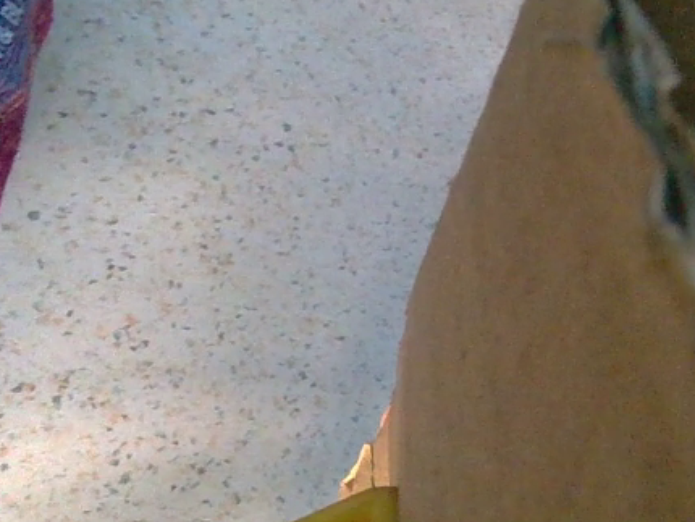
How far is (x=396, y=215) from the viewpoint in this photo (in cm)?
32.2

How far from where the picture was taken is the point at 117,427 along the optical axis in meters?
0.21

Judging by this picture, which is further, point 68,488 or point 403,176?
point 403,176

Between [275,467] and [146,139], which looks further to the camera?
[275,467]

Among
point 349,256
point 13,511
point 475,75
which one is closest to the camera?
point 13,511

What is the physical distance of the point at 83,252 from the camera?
0.683 feet

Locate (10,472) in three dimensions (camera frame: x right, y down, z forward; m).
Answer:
(-0.098, 0.062, 0.188)

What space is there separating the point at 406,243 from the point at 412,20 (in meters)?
0.12

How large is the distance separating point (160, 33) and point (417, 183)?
15.2 centimetres

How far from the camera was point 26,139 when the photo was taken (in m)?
0.20

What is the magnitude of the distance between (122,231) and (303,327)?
0.09 meters

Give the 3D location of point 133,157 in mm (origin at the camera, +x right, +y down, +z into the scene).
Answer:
(-72, -35, 223)

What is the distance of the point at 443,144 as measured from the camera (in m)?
0.36

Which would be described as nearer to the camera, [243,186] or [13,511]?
[13,511]

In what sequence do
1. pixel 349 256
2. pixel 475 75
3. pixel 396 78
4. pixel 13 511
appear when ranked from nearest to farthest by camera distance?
pixel 13 511, pixel 349 256, pixel 396 78, pixel 475 75

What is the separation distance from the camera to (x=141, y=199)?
224mm

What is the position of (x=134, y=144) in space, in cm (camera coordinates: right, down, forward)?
(-7.2, -3.9, 22.3)

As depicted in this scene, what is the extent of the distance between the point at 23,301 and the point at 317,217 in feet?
0.41

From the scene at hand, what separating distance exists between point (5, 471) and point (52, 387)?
27 millimetres

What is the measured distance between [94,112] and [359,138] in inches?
5.03

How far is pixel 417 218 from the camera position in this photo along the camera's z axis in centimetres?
33.5

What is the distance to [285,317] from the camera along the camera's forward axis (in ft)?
0.87

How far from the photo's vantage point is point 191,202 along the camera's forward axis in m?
0.24
